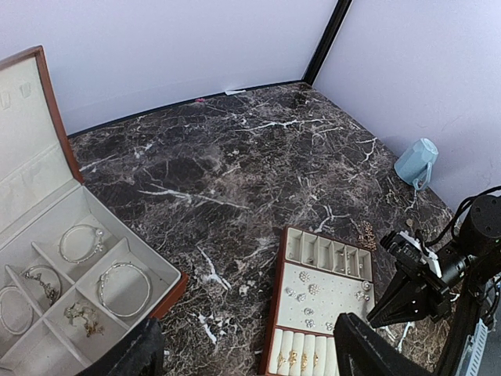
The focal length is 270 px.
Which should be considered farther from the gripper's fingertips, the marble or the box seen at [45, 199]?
The marble.
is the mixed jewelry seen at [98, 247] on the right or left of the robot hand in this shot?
Left.
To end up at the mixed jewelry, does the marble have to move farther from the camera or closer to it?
Closer.
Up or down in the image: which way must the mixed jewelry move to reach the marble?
Up.
